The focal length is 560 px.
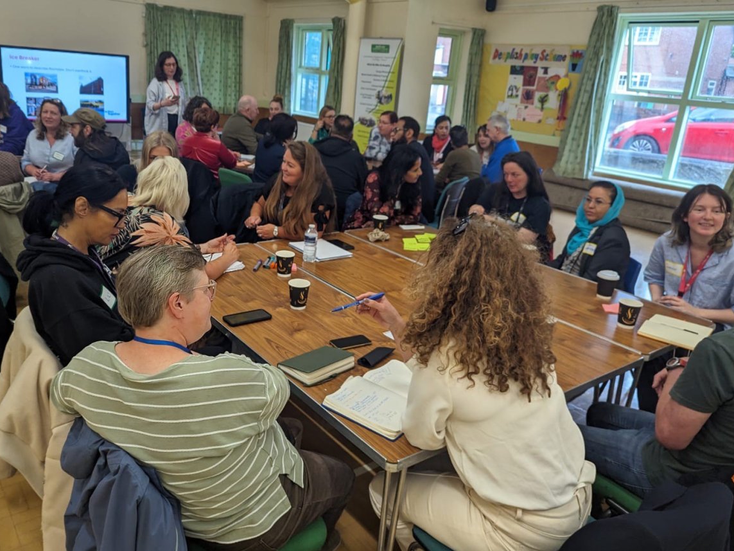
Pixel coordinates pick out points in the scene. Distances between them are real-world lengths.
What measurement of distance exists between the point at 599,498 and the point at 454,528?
71 centimetres

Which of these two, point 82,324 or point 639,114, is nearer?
point 82,324

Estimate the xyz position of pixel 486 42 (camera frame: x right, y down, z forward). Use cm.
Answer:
(171, -333, 799)

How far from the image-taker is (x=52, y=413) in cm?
145

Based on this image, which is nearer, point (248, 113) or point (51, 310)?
point (51, 310)

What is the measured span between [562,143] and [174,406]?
7142 millimetres

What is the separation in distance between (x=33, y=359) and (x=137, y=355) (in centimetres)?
45

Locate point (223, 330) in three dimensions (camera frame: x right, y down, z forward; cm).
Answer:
(-53, 20, 204)

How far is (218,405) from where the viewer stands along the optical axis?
122 cm

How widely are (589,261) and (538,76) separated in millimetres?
5264

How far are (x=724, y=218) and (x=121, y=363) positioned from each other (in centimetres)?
274

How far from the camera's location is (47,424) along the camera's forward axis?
1539 millimetres

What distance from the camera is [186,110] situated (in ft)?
16.3

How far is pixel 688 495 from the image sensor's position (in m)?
1.20

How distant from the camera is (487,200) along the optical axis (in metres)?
3.88

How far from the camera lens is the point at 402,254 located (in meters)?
3.15

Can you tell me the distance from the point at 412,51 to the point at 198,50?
3.67 meters

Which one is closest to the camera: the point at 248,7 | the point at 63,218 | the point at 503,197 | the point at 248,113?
the point at 63,218

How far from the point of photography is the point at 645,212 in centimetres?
690

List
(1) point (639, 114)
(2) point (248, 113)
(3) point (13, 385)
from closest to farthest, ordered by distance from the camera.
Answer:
(3) point (13, 385) < (2) point (248, 113) < (1) point (639, 114)

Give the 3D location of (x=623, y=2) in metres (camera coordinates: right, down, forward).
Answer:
(3.03, -3.21, 6.60)

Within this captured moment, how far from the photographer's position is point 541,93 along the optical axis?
7520 millimetres
